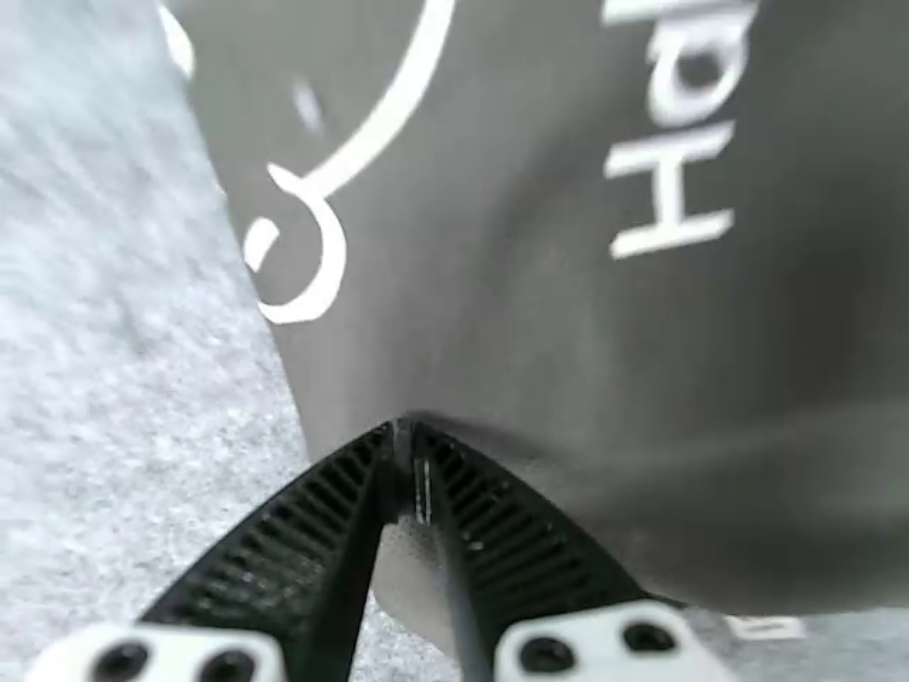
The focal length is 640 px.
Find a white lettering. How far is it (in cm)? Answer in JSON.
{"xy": [661, 155], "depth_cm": 11.1}
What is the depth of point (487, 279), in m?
0.12
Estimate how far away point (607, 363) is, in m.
0.13
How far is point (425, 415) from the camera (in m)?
0.14
